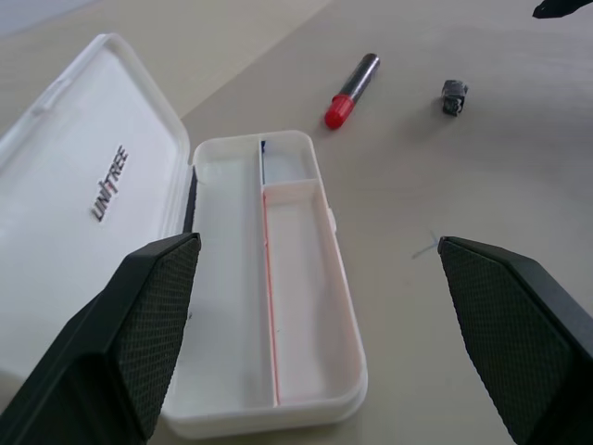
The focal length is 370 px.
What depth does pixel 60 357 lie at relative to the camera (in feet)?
0.18

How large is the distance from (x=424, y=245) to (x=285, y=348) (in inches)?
3.95

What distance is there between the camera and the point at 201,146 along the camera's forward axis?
0.29m

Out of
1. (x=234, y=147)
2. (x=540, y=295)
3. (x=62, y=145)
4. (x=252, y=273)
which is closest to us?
(x=540, y=295)

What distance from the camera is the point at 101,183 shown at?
180mm

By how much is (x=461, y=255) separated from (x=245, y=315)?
13.2cm

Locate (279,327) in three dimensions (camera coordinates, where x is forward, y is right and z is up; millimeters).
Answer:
(190, -7, -54)

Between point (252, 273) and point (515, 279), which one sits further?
point (252, 273)

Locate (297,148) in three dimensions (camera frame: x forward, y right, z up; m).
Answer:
(0.295, 0.003, 0.061)

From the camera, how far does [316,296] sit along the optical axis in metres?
0.20

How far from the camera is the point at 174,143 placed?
0.877 ft

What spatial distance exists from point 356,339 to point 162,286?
0.12 meters

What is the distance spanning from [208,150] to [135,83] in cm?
7.3

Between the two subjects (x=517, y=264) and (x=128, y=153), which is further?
(x=128, y=153)

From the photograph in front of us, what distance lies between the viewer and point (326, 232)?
22.8cm

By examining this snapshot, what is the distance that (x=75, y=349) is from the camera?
0.184ft

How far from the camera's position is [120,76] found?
8.74 inches

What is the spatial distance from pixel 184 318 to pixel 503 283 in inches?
2.81

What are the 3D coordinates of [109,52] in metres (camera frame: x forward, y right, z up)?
(0.216, -0.110, 0.103)

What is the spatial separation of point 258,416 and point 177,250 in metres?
0.11

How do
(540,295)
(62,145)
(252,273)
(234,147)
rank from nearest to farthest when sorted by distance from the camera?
(540,295), (62,145), (252,273), (234,147)

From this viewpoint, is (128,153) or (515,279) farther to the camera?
(128,153)

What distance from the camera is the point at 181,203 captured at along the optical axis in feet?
0.82
